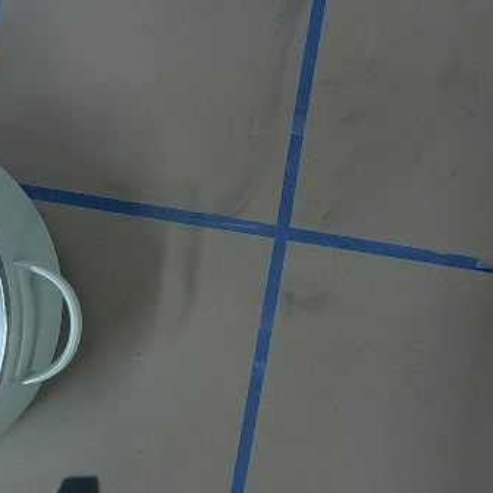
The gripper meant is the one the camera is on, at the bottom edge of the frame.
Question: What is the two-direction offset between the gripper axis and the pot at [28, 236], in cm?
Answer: 15.7 centimetres left / 3.1 centimetres up.

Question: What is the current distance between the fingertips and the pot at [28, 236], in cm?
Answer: 32.6 centimetres.

